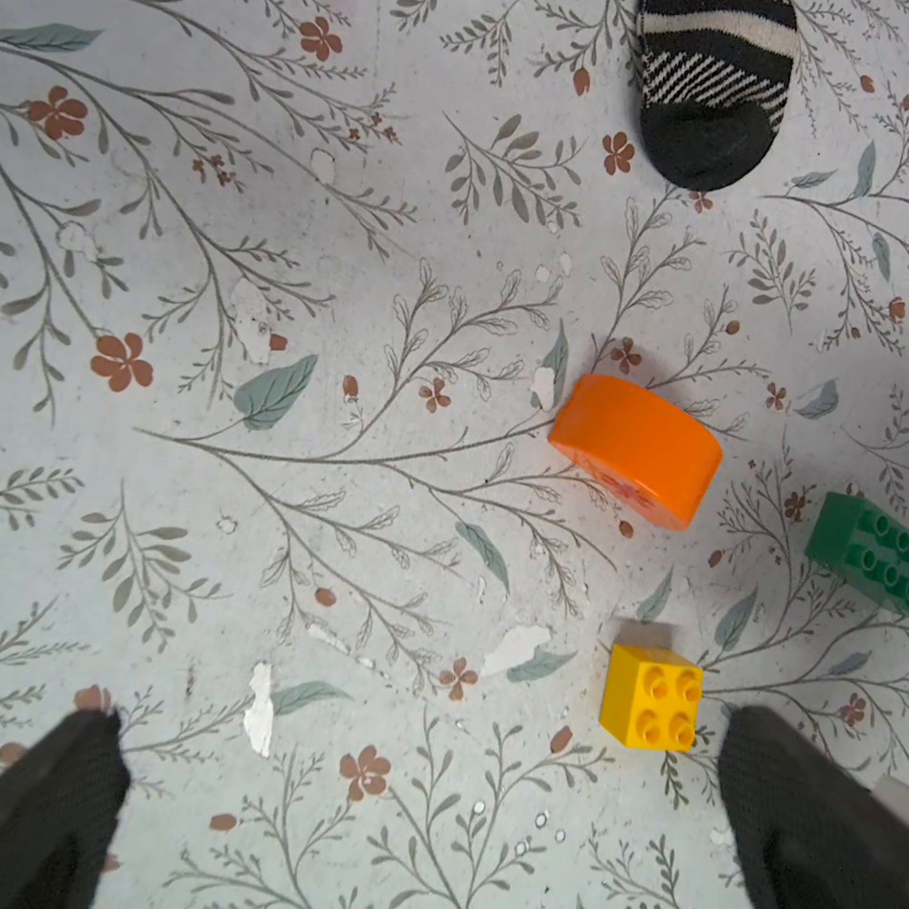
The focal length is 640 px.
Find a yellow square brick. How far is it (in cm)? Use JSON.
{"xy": [651, 685], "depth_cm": 25.1}
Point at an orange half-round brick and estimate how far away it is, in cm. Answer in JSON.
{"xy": [651, 453], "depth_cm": 23.2}
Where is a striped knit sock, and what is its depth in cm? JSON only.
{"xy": [722, 42], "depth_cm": 26.6}
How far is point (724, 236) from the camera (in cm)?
28.5
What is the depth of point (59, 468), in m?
0.206
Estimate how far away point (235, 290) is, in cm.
22.2
